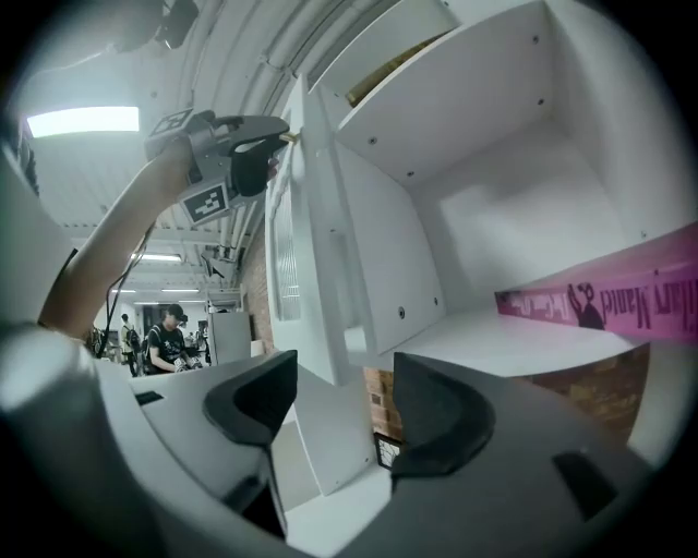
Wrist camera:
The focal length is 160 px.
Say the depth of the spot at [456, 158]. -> 269 mm
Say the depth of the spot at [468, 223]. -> 278 mm
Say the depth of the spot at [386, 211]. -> 246 mm
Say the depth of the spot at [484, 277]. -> 257 mm
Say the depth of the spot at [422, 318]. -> 226 mm
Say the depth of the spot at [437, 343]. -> 144 mm
